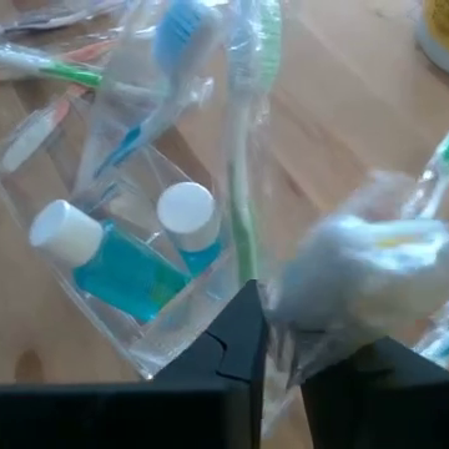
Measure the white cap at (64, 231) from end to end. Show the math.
Physical span ≈ 2.7 cm
Opposite edges: (37, 217), (96, 249)
Apparent span = √((96 - 37)² + (249 - 217)²) = 67 px
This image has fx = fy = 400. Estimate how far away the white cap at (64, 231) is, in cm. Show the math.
Distance = focal length × physical span / apparent span = 400 × 2.7 / 67 = 16.1 cm
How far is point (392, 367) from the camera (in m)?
0.06
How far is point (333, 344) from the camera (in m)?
0.07
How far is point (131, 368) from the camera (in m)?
0.22
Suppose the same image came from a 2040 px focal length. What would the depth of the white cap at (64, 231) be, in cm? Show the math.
Distance = focal length × physical span / apparent span = 2040 × 2.7 / 67 = 82.2 cm
